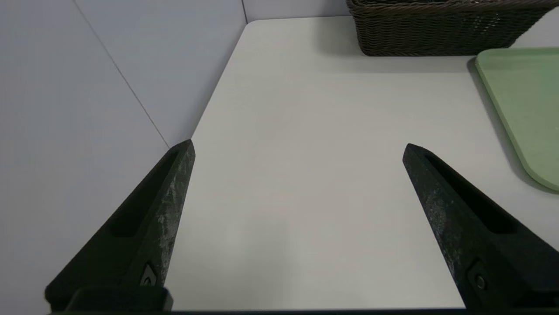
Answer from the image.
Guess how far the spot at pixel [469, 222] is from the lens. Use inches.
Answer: Roughly 3.1 inches.
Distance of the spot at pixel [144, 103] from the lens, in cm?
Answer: About 34.3 centimetres.
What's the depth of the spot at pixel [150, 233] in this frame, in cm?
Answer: Somewhere near 7.5 centimetres.
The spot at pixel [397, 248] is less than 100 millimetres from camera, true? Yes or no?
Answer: no
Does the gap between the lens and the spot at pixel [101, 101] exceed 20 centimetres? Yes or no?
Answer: yes
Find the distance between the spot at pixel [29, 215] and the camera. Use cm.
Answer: It's about 22.4 centimetres away.
